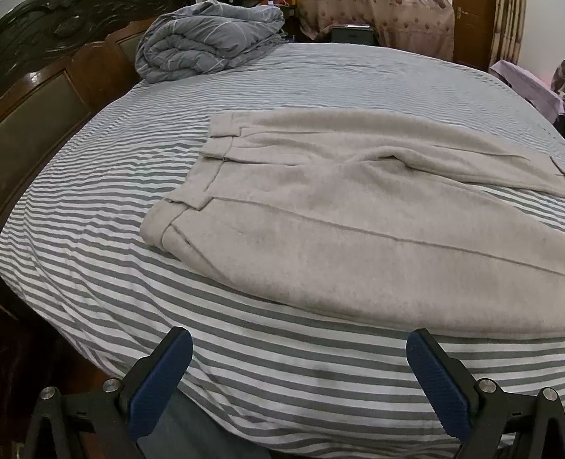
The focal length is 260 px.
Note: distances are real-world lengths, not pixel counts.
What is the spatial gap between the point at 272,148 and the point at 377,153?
0.17 m

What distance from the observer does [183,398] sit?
0.721 feet

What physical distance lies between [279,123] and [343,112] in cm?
12.3

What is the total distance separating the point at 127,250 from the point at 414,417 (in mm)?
419

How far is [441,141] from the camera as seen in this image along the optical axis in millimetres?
425

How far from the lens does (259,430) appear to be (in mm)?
198

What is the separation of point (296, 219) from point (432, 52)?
3.77 meters

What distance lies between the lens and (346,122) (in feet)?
1.49

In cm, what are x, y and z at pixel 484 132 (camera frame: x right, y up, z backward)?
(47.4, 24.7, -45.8)

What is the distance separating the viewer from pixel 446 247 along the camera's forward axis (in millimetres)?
274

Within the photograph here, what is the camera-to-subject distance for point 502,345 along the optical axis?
0.19m

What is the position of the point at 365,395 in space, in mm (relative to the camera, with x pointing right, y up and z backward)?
(76, -153, -198)

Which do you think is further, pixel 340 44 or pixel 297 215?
pixel 340 44

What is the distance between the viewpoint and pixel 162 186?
42.3cm

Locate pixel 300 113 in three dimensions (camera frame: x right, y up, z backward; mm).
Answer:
(32, 227, -475)

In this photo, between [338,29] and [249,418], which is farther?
[338,29]

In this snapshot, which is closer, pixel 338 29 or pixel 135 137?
pixel 135 137

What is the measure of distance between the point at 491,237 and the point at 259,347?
1.080ft

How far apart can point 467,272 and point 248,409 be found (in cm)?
28.5

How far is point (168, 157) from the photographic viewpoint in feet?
1.57

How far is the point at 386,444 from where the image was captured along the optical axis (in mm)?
177

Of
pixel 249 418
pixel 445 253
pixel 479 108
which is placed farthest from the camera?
pixel 479 108

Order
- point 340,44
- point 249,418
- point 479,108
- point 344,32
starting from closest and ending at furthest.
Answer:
point 249,418 → point 479,108 → point 340,44 → point 344,32
